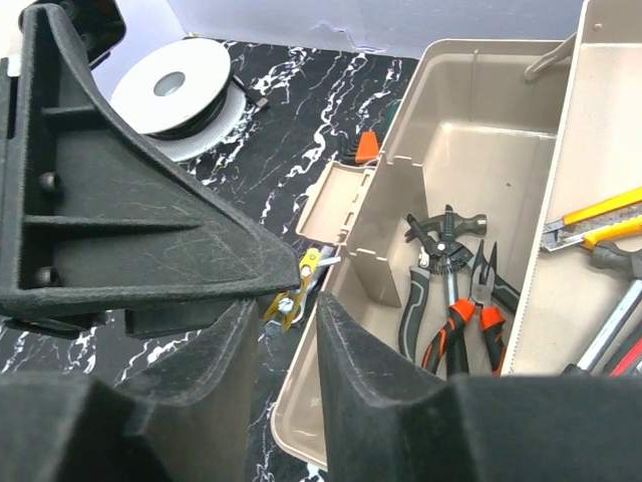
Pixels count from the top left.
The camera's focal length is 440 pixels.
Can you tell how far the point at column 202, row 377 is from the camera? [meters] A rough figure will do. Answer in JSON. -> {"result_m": 0.08}
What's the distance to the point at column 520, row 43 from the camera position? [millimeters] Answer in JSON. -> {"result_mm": 436}
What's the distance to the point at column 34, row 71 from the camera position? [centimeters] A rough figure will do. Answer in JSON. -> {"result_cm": 13}
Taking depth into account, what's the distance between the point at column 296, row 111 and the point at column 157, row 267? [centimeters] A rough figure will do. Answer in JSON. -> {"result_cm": 54}
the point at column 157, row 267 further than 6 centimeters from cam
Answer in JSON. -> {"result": true}
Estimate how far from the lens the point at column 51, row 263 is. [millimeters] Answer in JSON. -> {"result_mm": 123}
